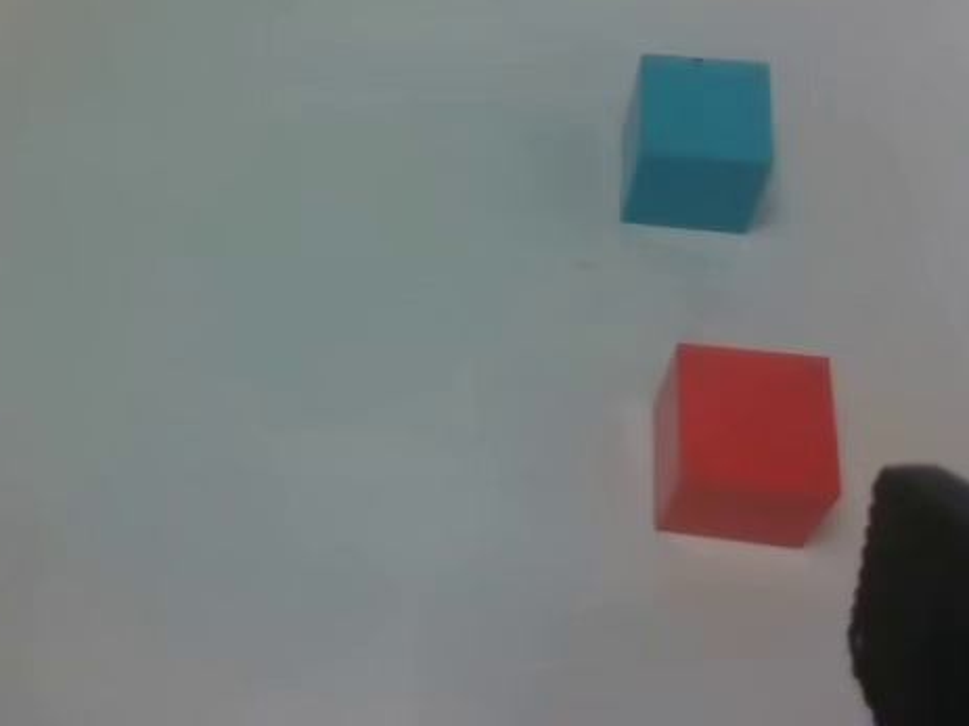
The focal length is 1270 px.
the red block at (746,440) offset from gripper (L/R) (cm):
right 11.9
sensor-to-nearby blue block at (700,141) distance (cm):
39.6
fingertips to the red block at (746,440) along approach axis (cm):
18.7
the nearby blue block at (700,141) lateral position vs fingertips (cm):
right 12.8
